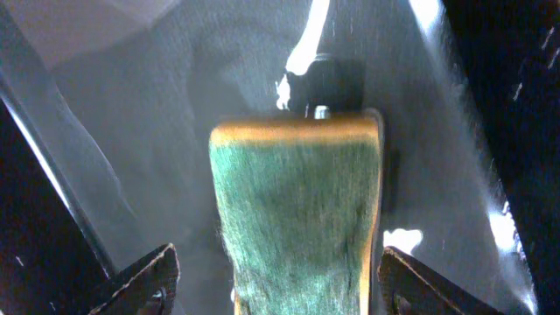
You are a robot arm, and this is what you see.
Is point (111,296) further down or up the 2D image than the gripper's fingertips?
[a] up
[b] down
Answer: [b]
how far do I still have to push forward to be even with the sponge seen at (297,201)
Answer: 0.7 centimetres
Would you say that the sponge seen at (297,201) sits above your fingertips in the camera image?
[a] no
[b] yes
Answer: [b]
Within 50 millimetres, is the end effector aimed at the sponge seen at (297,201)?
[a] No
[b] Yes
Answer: [b]
